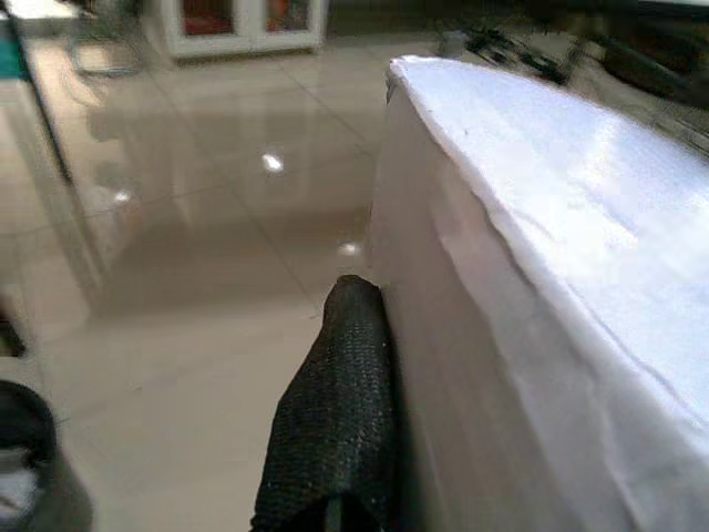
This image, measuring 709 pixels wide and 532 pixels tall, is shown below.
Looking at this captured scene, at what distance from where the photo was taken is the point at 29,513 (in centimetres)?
55.1

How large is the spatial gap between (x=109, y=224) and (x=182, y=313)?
1.055 feet

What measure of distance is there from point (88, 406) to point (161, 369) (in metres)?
0.128

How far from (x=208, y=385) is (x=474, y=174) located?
842 mm

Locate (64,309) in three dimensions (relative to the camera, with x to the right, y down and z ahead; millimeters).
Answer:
(-562, 94, 877)

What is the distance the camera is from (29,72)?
91.3 centimetres

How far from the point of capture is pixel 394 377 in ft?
0.229

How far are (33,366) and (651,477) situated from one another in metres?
0.982

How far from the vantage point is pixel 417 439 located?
0.207 feet

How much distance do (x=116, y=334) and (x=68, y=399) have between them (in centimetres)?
13.6

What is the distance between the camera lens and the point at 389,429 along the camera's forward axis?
2.36 inches

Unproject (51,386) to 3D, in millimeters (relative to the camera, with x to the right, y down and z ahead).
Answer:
(-529, 219, 789)

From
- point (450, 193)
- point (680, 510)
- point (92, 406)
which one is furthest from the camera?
point (92, 406)

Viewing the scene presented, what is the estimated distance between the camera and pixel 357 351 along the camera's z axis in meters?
0.065

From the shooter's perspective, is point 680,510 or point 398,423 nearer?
point 680,510

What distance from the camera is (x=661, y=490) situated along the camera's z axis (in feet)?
0.145

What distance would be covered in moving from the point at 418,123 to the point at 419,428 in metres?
0.047

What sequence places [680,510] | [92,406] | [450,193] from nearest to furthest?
[680,510]
[450,193]
[92,406]

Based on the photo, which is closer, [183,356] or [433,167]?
[433,167]

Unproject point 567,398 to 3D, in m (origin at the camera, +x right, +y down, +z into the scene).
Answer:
(0.026, 0.016, 0.052)

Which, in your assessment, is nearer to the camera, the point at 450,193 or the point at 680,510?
the point at 680,510

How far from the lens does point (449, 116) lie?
70mm

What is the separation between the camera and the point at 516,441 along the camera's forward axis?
5.8 centimetres
